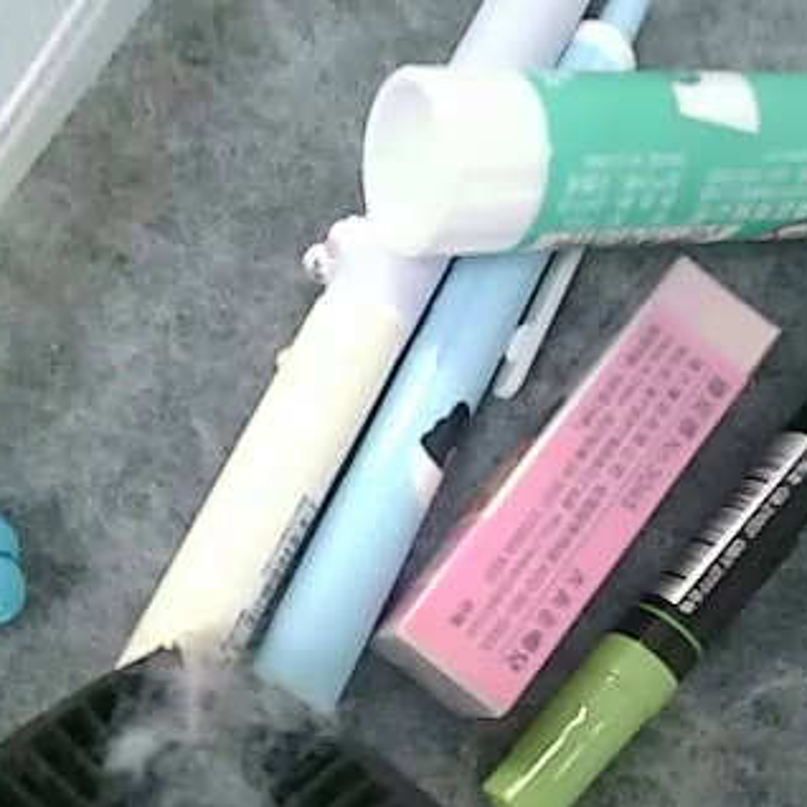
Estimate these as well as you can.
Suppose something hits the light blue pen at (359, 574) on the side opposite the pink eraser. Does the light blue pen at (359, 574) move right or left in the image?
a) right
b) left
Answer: a
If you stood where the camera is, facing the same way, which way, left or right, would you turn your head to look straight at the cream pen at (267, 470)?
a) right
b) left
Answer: b
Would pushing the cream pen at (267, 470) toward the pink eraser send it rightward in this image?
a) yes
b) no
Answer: a
